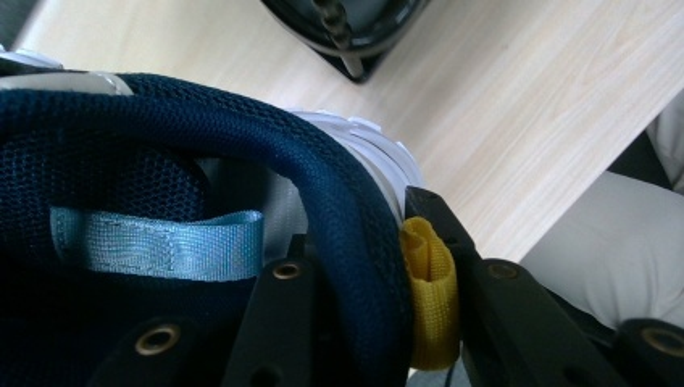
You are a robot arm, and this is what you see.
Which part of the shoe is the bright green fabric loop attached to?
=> The fabric loop on the back of the shoe's heel is yellow, not bright green.
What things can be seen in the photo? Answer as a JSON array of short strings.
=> ["shoe", "gripper jaws", "table", "round black object", "light grey fabric"]
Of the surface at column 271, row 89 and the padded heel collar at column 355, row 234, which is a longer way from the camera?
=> The surface at column 271, row 89
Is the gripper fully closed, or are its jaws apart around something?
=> Apart, around something
